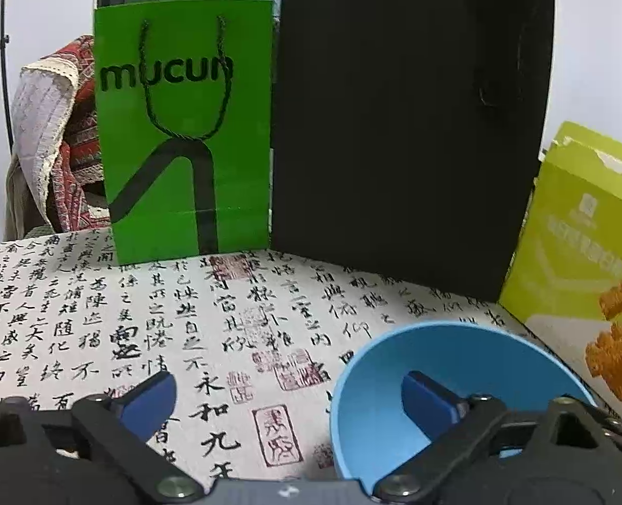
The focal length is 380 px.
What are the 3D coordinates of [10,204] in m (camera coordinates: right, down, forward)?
(-0.875, -0.162, 0.865)

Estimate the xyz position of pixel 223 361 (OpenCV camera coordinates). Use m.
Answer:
(-0.065, 0.081, 0.271)

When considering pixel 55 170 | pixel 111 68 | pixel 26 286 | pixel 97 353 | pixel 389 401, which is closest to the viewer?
pixel 389 401

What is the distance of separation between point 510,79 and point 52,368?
442 mm

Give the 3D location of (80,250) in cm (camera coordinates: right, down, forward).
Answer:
(-27.7, -0.7, 40.3)

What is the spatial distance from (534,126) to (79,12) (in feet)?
5.76

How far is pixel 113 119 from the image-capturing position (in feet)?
1.02

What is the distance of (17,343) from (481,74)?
0.46 meters

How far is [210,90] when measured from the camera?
330mm

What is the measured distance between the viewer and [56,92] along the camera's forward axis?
660mm

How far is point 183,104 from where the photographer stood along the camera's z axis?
1.076ft

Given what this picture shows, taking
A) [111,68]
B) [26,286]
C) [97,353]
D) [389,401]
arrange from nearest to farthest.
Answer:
[389,401] → [97,353] → [111,68] → [26,286]

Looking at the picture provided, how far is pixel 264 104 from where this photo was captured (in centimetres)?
35.4

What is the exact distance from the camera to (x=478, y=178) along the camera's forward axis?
320 mm

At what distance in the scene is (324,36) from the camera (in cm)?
31.3

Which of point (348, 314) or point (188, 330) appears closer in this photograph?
point (188, 330)

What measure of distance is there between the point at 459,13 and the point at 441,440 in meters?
0.33

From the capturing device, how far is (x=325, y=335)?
0.31 m

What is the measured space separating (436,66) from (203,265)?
0.30 meters

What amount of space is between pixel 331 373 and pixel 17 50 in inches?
66.85

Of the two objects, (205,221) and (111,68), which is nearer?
(111,68)

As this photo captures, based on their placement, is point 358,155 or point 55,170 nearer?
point 358,155

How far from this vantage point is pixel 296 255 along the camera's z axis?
42.0 cm
